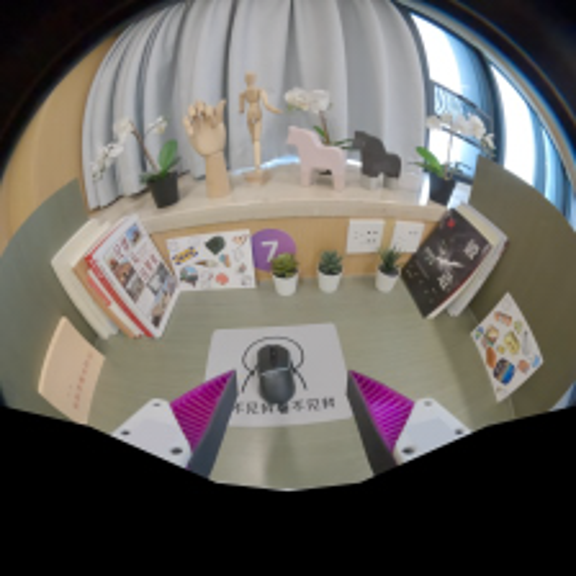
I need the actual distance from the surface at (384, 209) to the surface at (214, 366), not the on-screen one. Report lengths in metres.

Approximately 0.481 m.

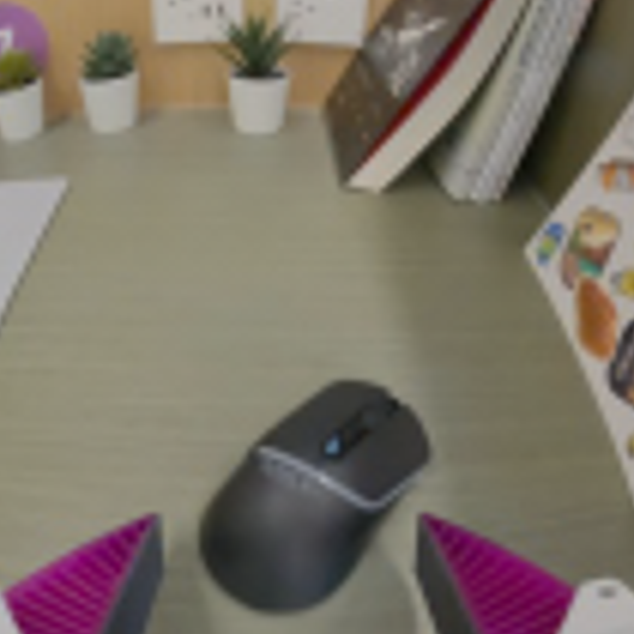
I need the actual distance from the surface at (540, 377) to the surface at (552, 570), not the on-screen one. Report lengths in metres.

Approximately 0.114 m.

